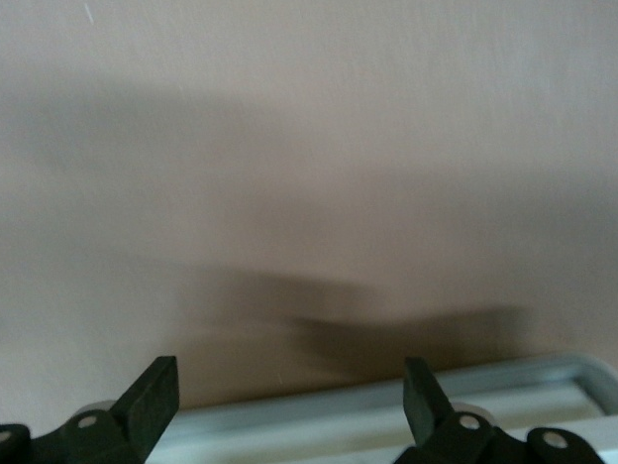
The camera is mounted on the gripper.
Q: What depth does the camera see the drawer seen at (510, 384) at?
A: It's 202 mm away.
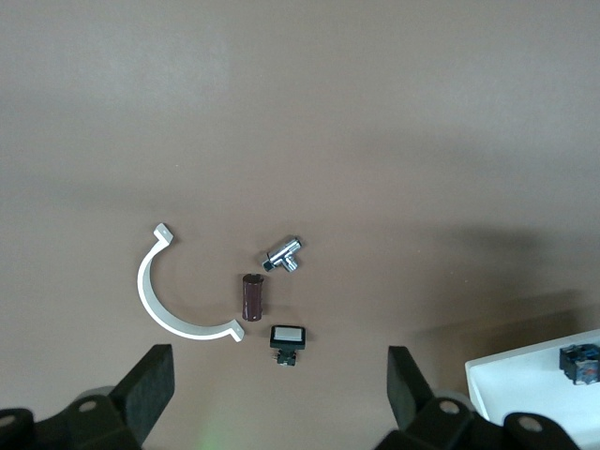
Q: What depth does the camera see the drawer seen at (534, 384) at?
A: It's 532 mm away.
